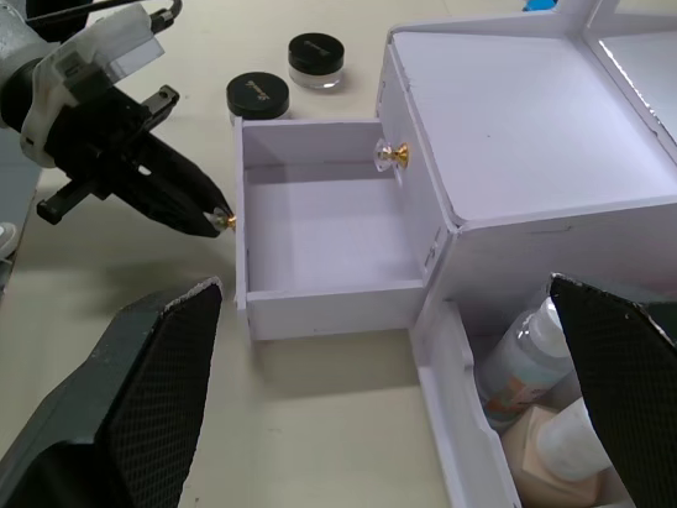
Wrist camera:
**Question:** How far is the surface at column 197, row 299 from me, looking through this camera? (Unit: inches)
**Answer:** Around 3.5 in

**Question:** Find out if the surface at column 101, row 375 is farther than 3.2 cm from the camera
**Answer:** Yes

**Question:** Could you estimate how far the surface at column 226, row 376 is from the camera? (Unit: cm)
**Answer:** Around 28.6 cm

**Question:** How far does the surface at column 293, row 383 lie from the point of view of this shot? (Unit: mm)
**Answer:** Around 287 mm

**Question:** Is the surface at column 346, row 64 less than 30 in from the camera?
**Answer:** Yes

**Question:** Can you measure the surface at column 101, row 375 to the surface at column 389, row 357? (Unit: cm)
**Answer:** Around 24.9 cm

